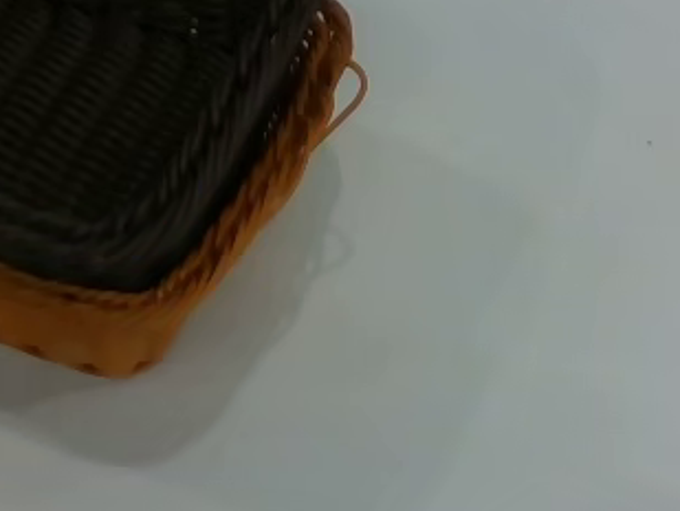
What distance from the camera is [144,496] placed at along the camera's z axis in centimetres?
50.4

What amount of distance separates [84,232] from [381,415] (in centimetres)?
16.6

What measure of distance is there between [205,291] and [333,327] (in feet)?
0.33

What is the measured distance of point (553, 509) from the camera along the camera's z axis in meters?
0.52

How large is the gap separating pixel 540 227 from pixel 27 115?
0.23m

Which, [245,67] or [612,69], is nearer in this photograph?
[245,67]

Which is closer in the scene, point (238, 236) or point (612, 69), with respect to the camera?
point (238, 236)

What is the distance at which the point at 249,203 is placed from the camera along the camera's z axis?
18.74 inches

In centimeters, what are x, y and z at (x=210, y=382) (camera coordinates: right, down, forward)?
(-5.2, 5.1, 53.5)

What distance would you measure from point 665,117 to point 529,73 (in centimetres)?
6.6

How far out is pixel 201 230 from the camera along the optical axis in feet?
1.53

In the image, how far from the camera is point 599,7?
0.68m

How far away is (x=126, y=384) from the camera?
531 mm

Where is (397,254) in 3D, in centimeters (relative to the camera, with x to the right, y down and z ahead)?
(2.5, 0.0, 58.0)

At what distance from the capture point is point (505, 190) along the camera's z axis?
606 millimetres

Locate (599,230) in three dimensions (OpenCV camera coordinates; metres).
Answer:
(0.114, -0.011, 0.598)

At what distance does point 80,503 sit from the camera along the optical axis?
500mm

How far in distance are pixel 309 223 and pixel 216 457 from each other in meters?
0.12

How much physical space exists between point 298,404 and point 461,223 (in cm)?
11.7

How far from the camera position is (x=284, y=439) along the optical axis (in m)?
0.52
